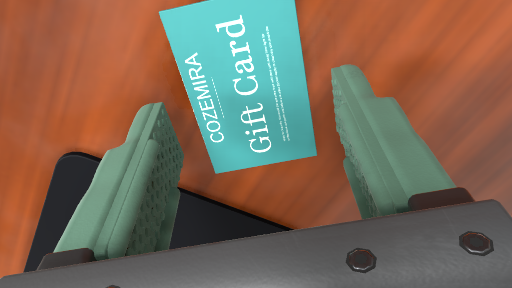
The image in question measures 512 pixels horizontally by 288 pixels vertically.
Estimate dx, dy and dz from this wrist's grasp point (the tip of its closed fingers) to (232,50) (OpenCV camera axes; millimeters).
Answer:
(-8, -28, 5)

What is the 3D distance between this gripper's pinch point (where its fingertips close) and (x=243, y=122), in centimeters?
2.6

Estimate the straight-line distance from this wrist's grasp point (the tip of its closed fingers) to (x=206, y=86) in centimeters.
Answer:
2.9

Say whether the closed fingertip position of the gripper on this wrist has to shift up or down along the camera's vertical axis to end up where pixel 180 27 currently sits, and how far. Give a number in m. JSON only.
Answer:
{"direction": "up", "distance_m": 0.036}

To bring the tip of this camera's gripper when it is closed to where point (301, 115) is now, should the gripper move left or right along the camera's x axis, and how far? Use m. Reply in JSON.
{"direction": "right", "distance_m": 0.023}

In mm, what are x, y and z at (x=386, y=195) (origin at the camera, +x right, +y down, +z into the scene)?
(29, 12, 84)

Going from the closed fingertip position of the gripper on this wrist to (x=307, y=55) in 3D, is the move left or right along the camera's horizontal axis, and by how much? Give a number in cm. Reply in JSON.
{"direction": "right", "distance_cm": 2.4}

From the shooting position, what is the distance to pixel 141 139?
0.416 feet

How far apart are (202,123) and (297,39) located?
0.06 meters

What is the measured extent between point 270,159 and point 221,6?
0.260 feet

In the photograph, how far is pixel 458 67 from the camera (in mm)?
166

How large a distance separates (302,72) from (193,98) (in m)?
0.05

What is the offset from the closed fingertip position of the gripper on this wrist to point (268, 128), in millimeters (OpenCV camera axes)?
(8, 4, 28)

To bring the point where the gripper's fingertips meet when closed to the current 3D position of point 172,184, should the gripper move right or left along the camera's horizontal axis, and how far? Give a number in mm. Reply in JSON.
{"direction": "left", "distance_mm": 30}

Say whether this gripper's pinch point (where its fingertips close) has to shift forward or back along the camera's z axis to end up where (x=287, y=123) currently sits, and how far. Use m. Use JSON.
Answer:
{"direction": "forward", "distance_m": 0.026}

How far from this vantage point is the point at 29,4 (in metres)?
0.15

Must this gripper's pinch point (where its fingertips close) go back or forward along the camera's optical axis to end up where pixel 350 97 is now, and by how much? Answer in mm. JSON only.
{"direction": "back", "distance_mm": 32}

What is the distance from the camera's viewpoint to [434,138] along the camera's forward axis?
0.19 metres

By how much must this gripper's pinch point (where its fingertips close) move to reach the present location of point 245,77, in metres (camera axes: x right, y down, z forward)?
(-0.003, -0.017, 0.012)

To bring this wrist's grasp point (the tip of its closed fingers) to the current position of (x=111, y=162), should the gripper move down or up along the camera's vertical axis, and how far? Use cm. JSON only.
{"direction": "down", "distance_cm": 1.8}
